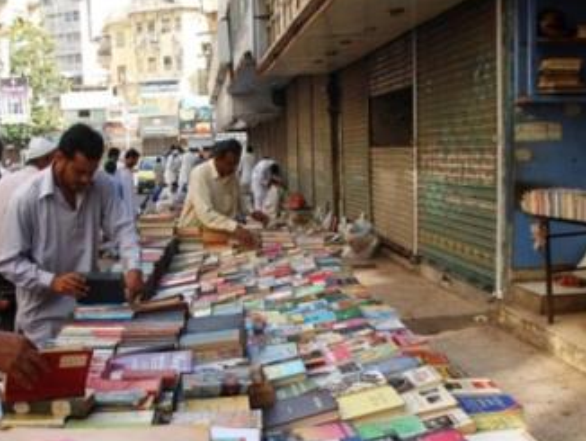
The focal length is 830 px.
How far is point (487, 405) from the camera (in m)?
2.37
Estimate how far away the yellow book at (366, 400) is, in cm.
231.8
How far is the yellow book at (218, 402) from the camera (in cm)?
217.8
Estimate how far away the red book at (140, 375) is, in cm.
225.8
